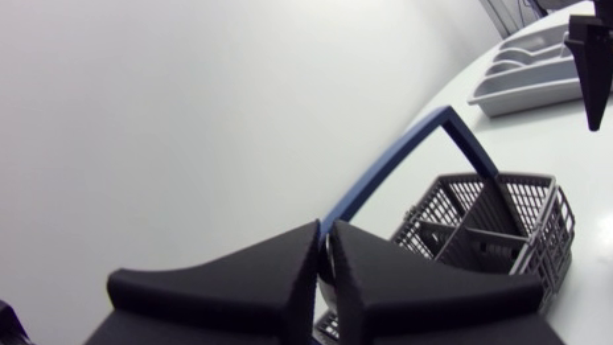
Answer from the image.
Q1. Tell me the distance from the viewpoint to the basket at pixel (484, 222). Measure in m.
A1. 0.241 meters.

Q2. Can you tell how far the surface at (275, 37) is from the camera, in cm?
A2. 68.8 centimeters.

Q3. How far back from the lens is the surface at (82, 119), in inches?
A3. 20.2 inches.

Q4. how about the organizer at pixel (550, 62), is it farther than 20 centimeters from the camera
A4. Yes.

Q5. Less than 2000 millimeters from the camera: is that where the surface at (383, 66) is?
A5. Yes.

